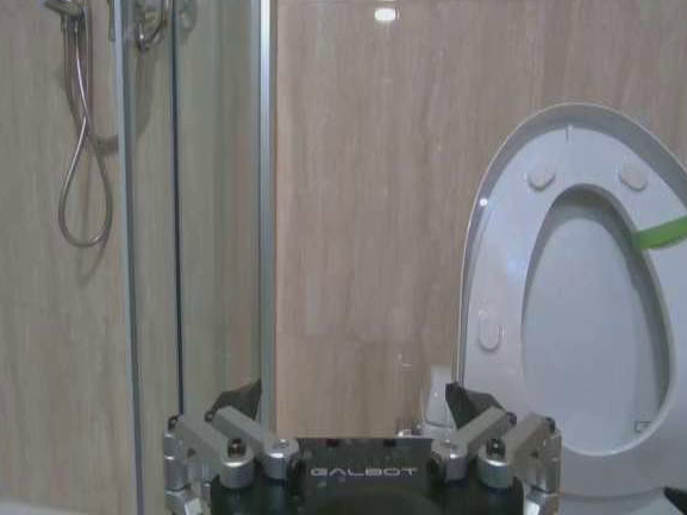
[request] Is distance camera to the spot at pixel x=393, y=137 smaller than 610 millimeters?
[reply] No.
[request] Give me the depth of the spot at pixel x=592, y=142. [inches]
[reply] 24.0 inches.
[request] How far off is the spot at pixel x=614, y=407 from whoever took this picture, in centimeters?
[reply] 60.1 centimeters.
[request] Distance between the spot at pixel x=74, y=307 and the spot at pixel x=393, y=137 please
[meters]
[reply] 0.907 meters.
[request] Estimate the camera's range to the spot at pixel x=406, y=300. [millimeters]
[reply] 922 millimeters.
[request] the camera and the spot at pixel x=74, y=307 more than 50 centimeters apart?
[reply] Yes.
